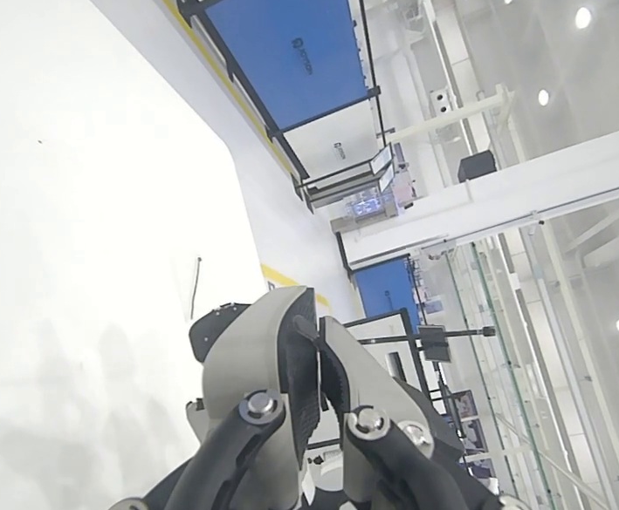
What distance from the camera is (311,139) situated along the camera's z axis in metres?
3.50

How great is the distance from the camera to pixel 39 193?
311 millimetres

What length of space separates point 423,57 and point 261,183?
2.97m

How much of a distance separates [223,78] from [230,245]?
2.38 metres

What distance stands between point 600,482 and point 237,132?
4.97m

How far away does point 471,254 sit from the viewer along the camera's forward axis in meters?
4.83

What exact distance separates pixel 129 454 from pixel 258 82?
2854mm

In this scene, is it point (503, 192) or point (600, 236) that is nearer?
point (503, 192)

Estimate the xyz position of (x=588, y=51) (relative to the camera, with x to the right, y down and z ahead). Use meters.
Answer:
(2.275, -1.638, 3.460)

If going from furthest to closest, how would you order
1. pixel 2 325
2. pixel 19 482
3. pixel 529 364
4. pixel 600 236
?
pixel 529 364 > pixel 600 236 > pixel 2 325 > pixel 19 482

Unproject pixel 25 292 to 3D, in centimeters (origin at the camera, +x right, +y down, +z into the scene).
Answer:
(-19.2, 2.6, 26.7)

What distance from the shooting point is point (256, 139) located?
9.958 feet

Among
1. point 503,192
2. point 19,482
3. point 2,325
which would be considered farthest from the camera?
point 503,192

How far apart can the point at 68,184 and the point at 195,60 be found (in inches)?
89.22

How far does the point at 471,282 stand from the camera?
4795 mm

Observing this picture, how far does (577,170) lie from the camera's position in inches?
118.26

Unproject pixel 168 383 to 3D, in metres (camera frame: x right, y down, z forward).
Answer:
(-0.138, 0.125, 0.371)

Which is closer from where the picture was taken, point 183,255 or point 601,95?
point 183,255

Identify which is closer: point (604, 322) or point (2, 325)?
point (2, 325)

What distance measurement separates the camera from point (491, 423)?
4.44m

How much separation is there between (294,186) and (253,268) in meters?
3.17

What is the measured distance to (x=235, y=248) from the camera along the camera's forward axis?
637 mm

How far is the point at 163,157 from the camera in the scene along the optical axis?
0.51 metres
